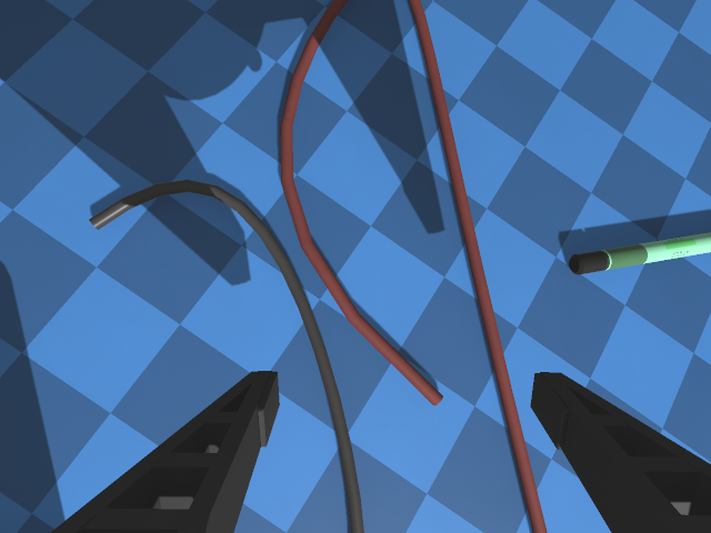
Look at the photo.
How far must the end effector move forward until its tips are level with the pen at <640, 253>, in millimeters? 54
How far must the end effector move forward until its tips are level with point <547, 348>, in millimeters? 40
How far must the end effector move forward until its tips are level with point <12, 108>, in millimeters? 48
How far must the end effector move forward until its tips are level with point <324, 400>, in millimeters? 21
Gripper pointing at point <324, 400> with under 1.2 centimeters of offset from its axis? nope
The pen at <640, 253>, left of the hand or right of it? right
